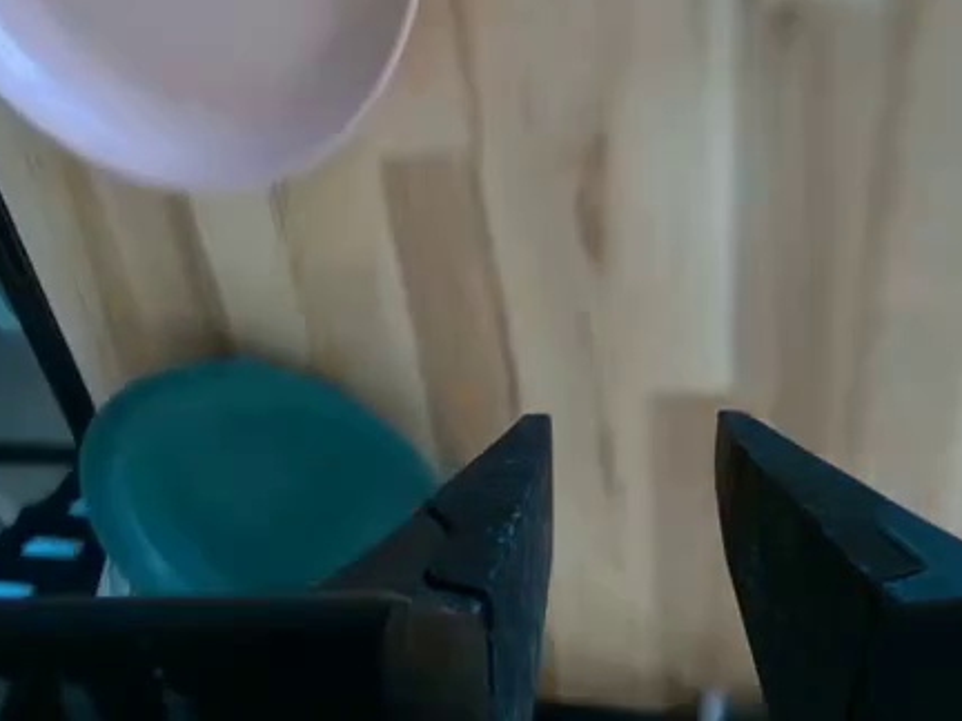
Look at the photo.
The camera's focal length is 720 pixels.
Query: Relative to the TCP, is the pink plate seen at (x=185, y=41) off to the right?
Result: no
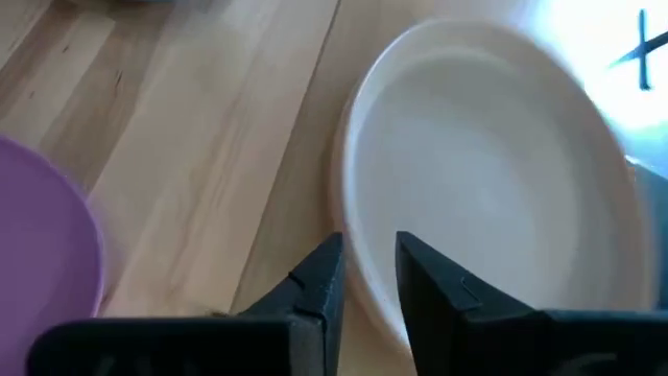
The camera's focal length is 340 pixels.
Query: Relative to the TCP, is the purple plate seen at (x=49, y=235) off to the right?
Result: no
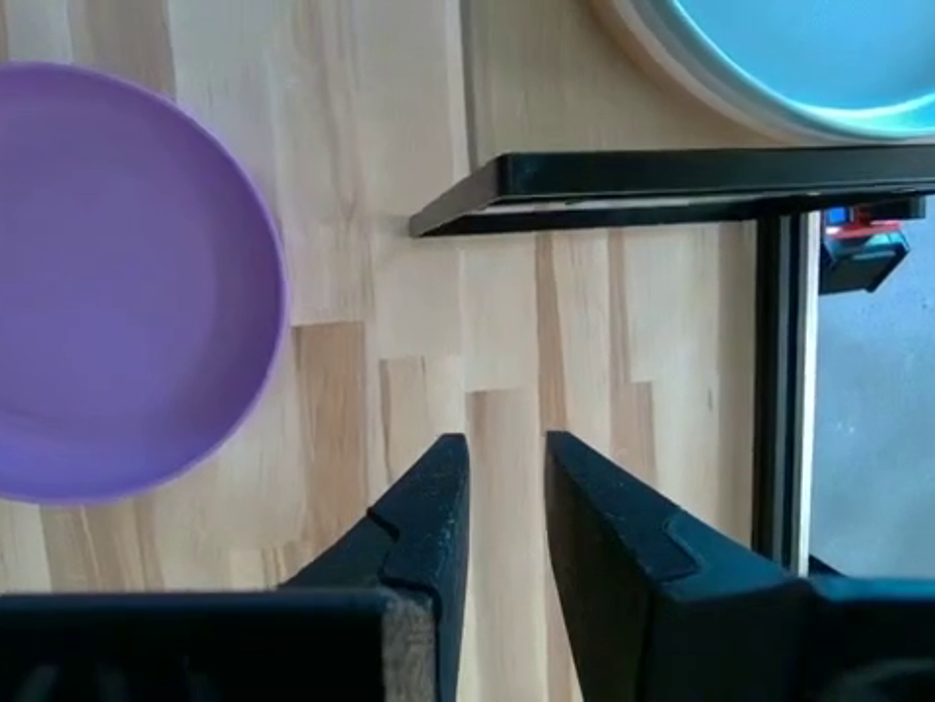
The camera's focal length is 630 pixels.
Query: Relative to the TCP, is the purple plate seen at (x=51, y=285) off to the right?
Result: no
